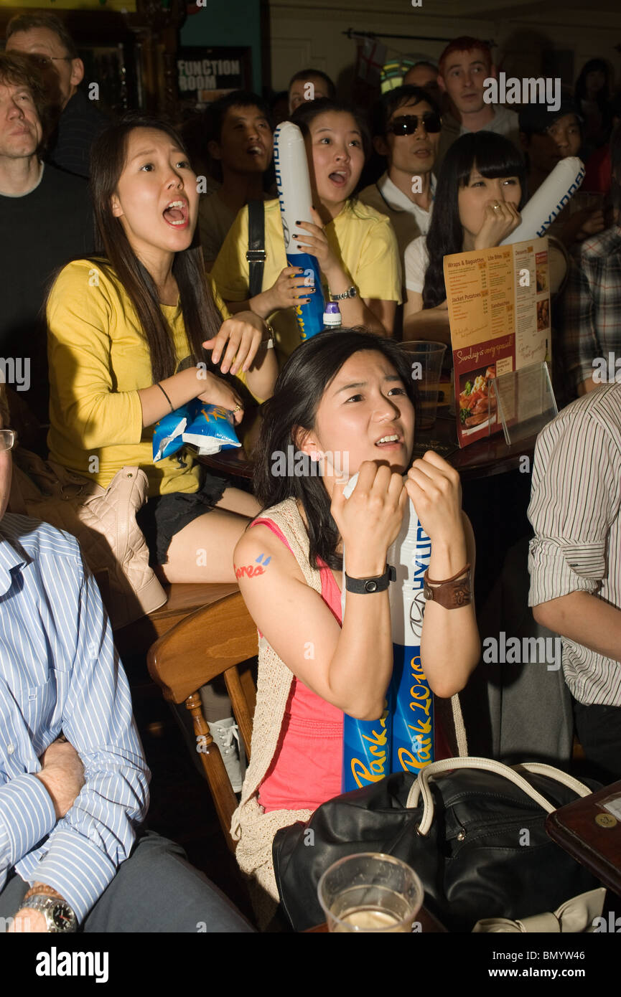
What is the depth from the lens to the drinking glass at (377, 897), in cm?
89.4
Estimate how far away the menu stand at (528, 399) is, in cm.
226.0
